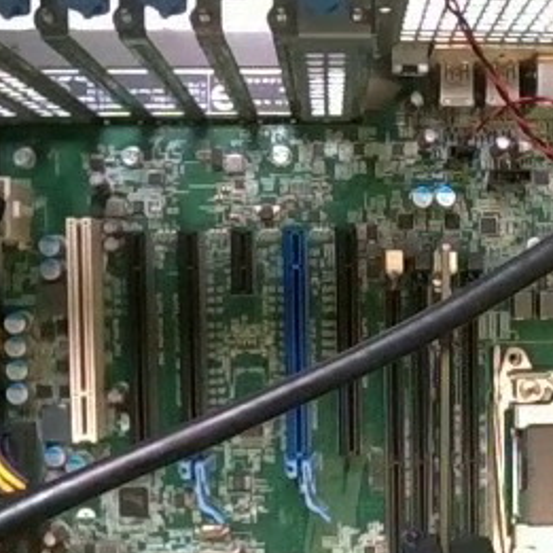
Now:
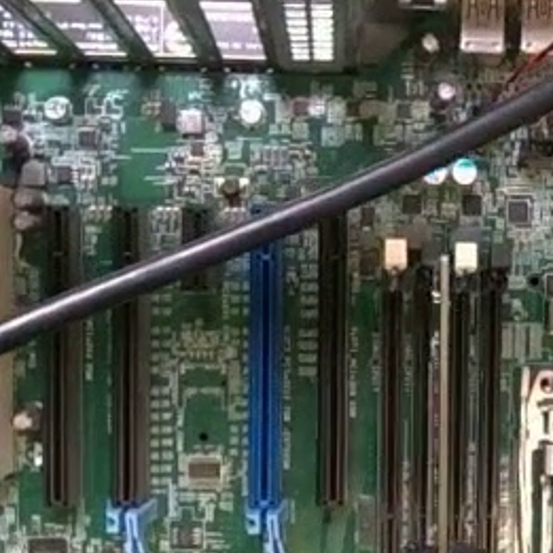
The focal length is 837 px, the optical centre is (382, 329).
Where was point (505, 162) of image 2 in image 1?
[477, 187]
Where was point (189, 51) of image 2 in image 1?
[231, 108]
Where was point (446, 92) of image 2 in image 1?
[430, 136]
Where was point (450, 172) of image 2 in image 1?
[434, 197]
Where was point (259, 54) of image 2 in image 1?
[286, 110]
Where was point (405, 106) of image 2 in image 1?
[399, 146]
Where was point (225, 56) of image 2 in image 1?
[260, 112]
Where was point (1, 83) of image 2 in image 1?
[87, 138]
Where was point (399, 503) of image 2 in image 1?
[402, 453]
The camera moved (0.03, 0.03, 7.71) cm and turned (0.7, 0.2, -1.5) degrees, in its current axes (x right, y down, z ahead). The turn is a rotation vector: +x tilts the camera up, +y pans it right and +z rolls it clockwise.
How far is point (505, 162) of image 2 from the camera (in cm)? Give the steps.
Same point in image 1: (477, 187)
Lens distortion: small
Without the rotation = (477, 187) rotated by (-0.7, -0.2, 1.5) degrees = (477, 200)
Shift in y = 200 - 162 = 38 px
Pixels from centre = 200 - 329 = -129 px
Depth = (focal length * move down - pixels from centre * move ahead) / shift = (837 * 0.03 - (-129) * 7.71) / 38 = (25.11 - (-994.59)) / 38 = 1019.7 / 38 = 26.8 cm
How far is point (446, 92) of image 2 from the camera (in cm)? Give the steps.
Same point in image 1: (430, 136)
Lens distortion: small
Without the rotation = (430, 136) rotated by (-0.7, -0.2, 1.5) degrees = (432, 148)
Shift in y = 148 - 92 = 56 px
Pixels from centre = 148 - 329 = -181 px
Depth = (focal length * move down - pixels from centre * move ahead) / shift = (837 * 0.03 - (-181) * 7.71) / 56 = (25.11 - (-1395.51)) / 56 = 1420.62 / 56 = 25.4 cm
